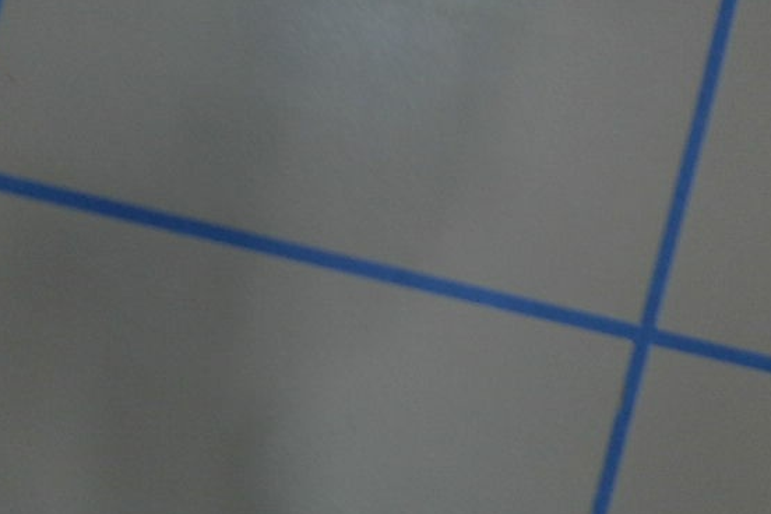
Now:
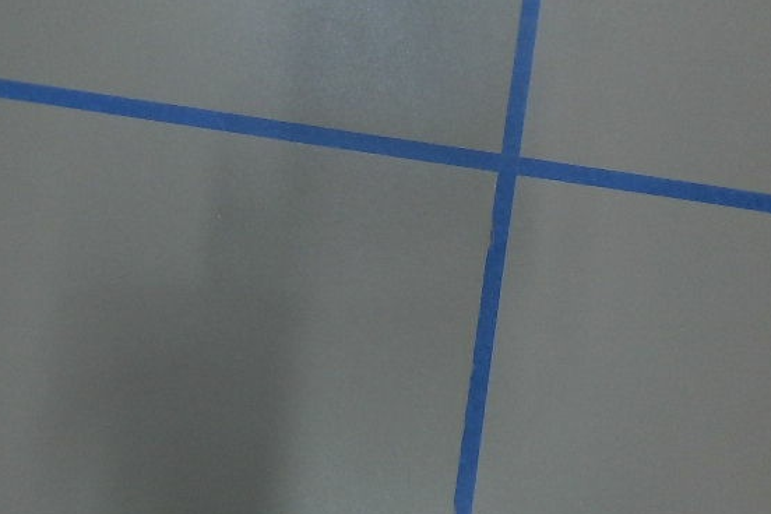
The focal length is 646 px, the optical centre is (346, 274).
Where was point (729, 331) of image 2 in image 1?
out of view
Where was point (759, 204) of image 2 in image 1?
out of view
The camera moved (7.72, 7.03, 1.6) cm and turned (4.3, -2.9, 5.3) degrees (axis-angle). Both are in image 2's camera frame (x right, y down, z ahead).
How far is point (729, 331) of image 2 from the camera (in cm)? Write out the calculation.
Same point in image 1: out of view, so can't triangulate
Depth by eye ≈ 34.4 cm
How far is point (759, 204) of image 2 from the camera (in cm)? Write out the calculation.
Same point in image 1: out of view, so can't triangulate
Depth by eye ≈ 34.7 cm
